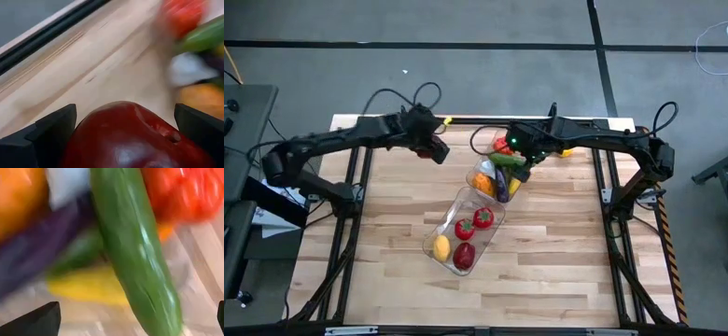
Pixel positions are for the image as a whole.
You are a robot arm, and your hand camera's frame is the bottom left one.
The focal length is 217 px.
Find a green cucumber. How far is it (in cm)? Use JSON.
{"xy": [135, 253], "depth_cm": 14.8}
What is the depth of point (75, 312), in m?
0.25
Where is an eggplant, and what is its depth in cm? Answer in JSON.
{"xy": [20, 263], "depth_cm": 16.5}
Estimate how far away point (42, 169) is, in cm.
19.4
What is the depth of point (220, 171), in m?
0.17
